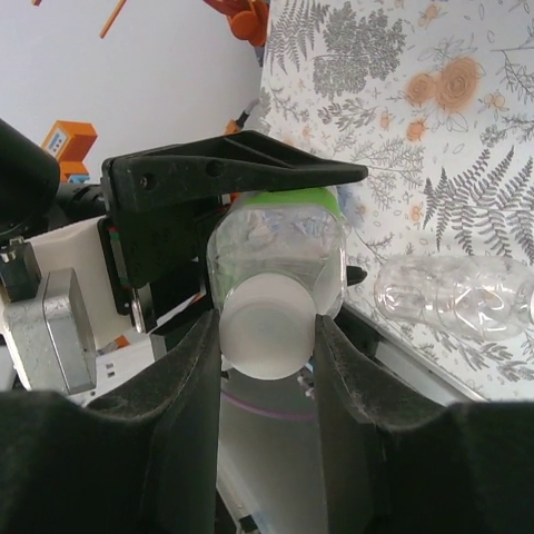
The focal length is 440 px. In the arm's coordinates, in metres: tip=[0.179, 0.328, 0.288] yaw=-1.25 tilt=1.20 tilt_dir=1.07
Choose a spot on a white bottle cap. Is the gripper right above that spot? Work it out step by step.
White bottle cap: pixel (266, 328)
Going straight down, the gripper lands at: (270, 321)
Gap right in the picture ≈ 0.004 m
Gap up in the picture ≈ -0.001 m
Picture right, in the arm's axes = (cos(yaw), sin(yaw)) = (cos(-1.25), sin(-1.25)) = (0.315, -0.949)
Picture up, in the arm's axes = (-sin(yaw), cos(yaw)) = (0.949, 0.315)
Move = gap right × picture right + gap up × picture up = 0.004 × (0.315, -0.949) + (-0.001) × (0.949, 0.315) = (0.000, -0.004) m
Target = tip + move = (0.179, 0.328) + (0.000, -0.004) = (0.179, 0.324) m
Length of the move = √(0.000² + (-0.004)²) = 0.004 m
Lined up (within 0.02 m)? 0.004 < 0.02, so yes
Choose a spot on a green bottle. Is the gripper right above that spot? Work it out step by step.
Green bottle: pixel (279, 239)
Going straight down, the gripper lands at: (270, 321)
Gap right in the picture ≈ -0.028 m (measured parallel to the ground, though from here the point appears right of the landing spot)
Gap up in the picture ≈ 0.025 m
Picture right, in the arm's axes = (cos(yaw), sin(yaw)) = (cos(-1.25), sin(-1.25)) = (0.315, -0.949)
Picture up, in the arm's axes = (-sin(yaw), cos(yaw)) = (0.949, 0.315)
Move = gap right × picture right + gap up × picture up = -0.028 × (0.315, -0.949) + 0.025 × (0.949, 0.315) = (0.015, 0.034) m
Target = tip + move = (0.179, 0.328) + (0.015, 0.034) = (0.194, 0.362) m
Length of the move = √(0.015² + 0.034²) = 0.037 m
Lined up (within 0.02 m)? 0.037 ≥ 0.02, so no
